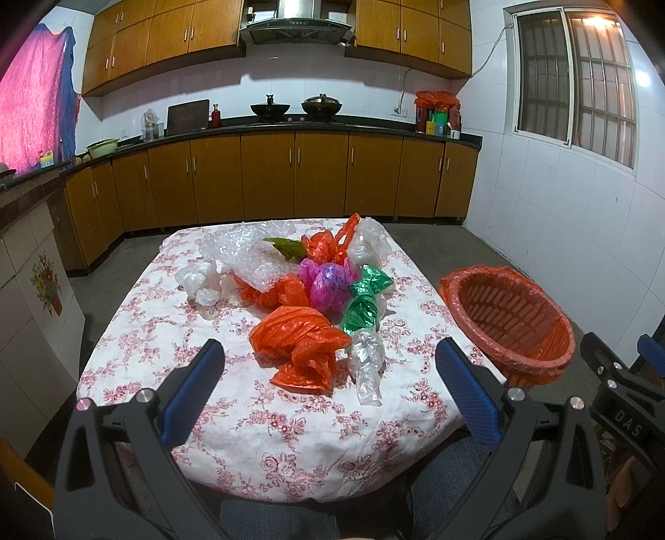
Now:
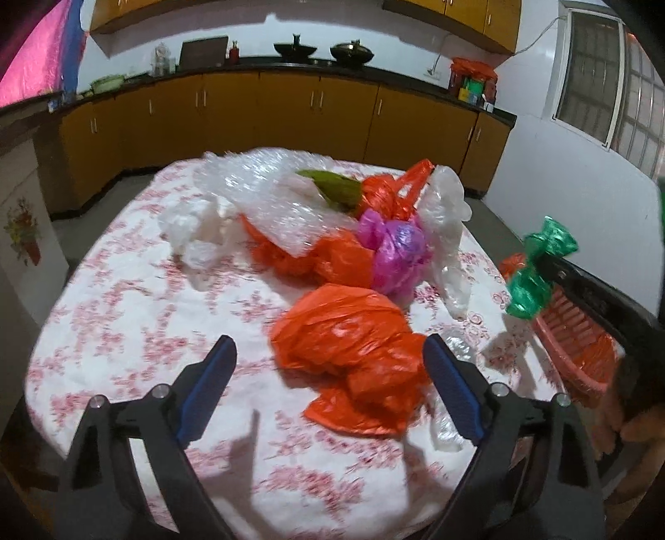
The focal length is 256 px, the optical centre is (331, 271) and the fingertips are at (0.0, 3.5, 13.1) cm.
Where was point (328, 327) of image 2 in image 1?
[278, 326]
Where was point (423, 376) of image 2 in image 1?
[328, 347]
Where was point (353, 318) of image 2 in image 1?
[291, 320]
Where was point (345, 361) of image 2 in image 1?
[287, 344]
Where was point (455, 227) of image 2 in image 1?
[375, 260]
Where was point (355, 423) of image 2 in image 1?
[298, 381]
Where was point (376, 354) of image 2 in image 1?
[302, 337]
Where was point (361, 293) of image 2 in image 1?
[298, 308]
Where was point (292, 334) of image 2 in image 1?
[259, 332]
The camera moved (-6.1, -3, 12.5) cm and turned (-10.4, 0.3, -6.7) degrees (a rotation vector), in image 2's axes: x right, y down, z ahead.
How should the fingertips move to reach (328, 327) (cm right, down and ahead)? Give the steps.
Same point in image 1: (278, 326)
Lens distortion: small
Corrected for the turn = (278, 326) rotated by (10.4, -0.3, 6.7) degrees = (274, 272)
Disparity in y = 272 - 327 = -55 px
Pixels from centre = 272 - 271 = 1 px
Depth = (focal length * move down - pixels from centre * move ahead) / disparity = (256 * (-3) - 1 * 12.5) / (-55) = (-768 - 12.5) / (-55) = -780.5 / (-55) = 14.2 cm
Right of the camera = (x - centre x) * depth / focal length = (328 - 331) * 14.2 / 256 = -0.2 cm
Down from the camera = (y - centre y) * depth / focal length = (327 - 271) * 14.2 / 256 = 3.1 cm
Offset = (right, down, depth) - fingertips = (-0.2, 3.1, 14.2) - (0.0, 3.5, 13.1) = (-0.2, -0.4, 1.1) cm
Would the fingertips close on that exact spot? maybe
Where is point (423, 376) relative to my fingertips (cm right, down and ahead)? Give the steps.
Same point in image 1: (328, 347)
Lens distortion: too large to triangulate
Depth by eye ≈ 12.6 cm
Right of the camera ≈ 5.1 cm
Down from the camera ≈ 5.8 cm
Offset = (right, down, depth) - fingertips = (5.1, 5.8, 12.6) - (0.0, 3.5, 13.1) = (5.1, 2.3, -0.5) cm
Would the fingertips close on that exact spot? no
